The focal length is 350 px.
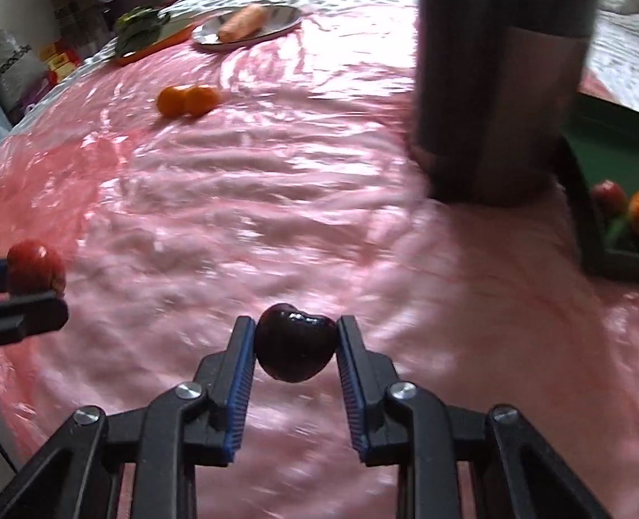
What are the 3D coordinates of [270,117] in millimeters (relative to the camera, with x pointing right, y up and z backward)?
(-45, 135, -306)

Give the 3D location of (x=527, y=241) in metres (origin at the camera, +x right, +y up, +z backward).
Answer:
(0.148, 0.010, -0.212)

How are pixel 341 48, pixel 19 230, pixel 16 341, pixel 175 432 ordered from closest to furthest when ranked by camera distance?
pixel 175 432, pixel 16 341, pixel 19 230, pixel 341 48

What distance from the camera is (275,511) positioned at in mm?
123

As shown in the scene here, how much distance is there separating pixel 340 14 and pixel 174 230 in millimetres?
465

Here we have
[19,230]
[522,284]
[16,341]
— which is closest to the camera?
[16,341]

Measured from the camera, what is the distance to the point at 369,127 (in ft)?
0.97

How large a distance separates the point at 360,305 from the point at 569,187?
8.44 inches

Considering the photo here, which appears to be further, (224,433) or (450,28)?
(450,28)

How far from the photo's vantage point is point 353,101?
0.31 metres

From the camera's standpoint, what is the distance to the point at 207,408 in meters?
0.08

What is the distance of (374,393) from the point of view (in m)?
0.08

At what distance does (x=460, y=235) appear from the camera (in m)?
0.22

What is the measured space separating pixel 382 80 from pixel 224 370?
1.115 ft

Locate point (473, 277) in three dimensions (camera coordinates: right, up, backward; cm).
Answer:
(9.2, -1.2, -19.1)

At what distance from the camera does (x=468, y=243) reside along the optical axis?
8.30 inches

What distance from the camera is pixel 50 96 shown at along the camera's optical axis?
1.630 feet

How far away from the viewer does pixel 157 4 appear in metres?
1.64

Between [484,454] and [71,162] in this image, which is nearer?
[484,454]

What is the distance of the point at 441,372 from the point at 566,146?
0.23 m

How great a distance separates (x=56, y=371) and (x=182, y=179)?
0.18m
